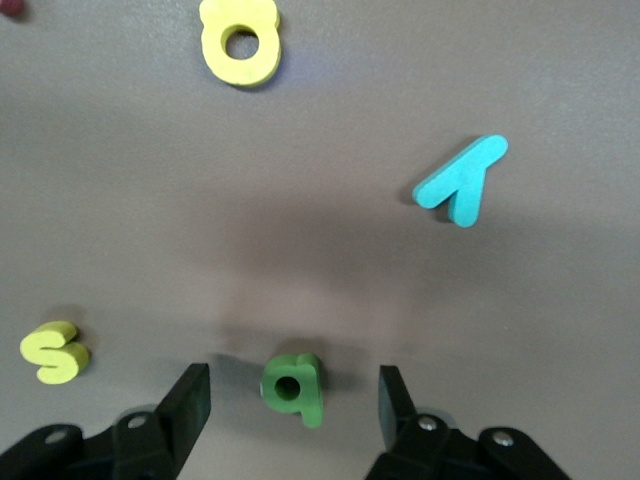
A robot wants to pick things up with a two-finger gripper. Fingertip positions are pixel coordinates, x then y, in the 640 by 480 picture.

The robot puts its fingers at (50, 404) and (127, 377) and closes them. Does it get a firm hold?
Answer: No

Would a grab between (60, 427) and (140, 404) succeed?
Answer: No

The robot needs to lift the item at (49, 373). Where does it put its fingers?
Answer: [[17, 359], [103, 335]]

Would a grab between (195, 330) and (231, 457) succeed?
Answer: No

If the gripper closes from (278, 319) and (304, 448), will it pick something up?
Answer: Yes

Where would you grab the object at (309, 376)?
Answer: [[238, 389], [346, 385]]

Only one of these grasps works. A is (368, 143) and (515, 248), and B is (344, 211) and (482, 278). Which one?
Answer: A

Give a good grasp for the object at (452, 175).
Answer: [[430, 235], [489, 108]]

